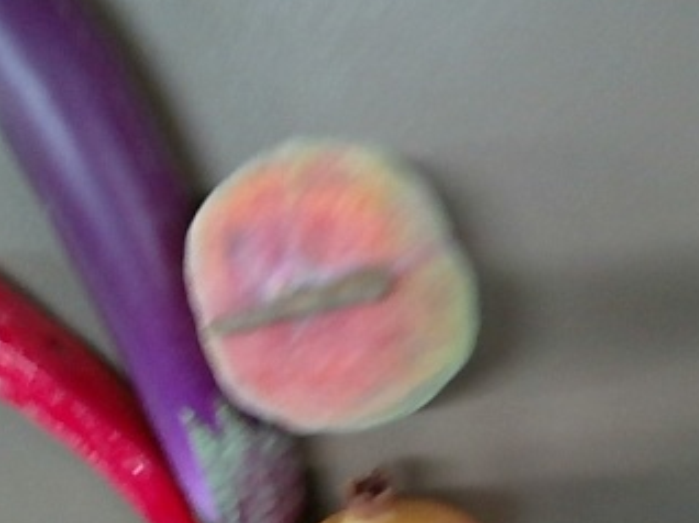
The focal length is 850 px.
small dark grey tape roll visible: no
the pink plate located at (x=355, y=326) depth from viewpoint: not in frame
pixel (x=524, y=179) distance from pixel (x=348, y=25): 0.07 meters
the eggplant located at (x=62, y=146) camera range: 0.25 meters
